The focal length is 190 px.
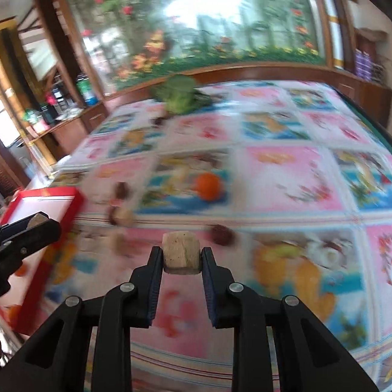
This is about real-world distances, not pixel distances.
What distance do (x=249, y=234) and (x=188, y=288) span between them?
0.078m

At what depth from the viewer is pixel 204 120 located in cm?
37.6

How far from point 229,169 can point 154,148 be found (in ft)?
0.520

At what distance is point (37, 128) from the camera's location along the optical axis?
4.221 ft

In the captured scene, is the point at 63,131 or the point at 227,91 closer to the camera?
the point at 227,91

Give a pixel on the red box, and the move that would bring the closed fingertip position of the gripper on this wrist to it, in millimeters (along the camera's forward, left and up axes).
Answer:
(45, 208), offset (156, 293, 21)

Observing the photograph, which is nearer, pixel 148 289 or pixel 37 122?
pixel 148 289

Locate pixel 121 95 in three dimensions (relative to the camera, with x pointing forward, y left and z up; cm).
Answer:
(119.4, 54.9, 77.8)

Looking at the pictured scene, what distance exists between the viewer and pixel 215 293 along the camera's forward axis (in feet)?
0.246

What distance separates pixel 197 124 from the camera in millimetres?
368

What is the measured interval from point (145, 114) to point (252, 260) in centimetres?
50.7

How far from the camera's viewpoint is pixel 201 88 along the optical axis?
0.533 meters

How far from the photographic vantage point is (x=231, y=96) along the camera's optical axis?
1.459 feet

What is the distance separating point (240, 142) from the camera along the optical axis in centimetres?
28.8

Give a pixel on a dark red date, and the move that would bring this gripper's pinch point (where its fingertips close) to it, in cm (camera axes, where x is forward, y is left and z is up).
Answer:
[222,234], offset (4.3, -3.3, 0.6)

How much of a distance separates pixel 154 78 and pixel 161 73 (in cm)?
6.4

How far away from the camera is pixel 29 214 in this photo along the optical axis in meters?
0.280

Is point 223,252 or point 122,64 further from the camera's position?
point 122,64

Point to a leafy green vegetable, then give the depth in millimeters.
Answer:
(180,95), 395 millimeters

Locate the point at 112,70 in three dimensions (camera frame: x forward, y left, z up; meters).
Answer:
(1.111, 0.634, 0.999)
